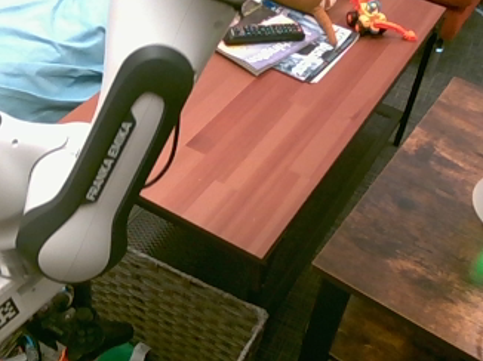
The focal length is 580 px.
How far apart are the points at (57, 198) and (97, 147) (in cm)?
7.1
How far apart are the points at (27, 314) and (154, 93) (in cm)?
37.1
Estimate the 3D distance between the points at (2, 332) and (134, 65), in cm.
39.3
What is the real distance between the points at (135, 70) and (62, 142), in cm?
16.7
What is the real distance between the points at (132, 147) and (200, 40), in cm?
10.8
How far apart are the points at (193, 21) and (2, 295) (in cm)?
39.3
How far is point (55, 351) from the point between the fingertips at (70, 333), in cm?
3.5
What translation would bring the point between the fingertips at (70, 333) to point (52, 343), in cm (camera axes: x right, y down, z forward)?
-1.0, 0.4, -3.9
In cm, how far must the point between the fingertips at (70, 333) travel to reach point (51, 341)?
4.5
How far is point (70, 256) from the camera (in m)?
0.532
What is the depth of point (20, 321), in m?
0.693
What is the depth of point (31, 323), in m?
0.720
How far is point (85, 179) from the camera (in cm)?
50.5
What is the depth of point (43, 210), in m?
0.526
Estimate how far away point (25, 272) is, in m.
0.651
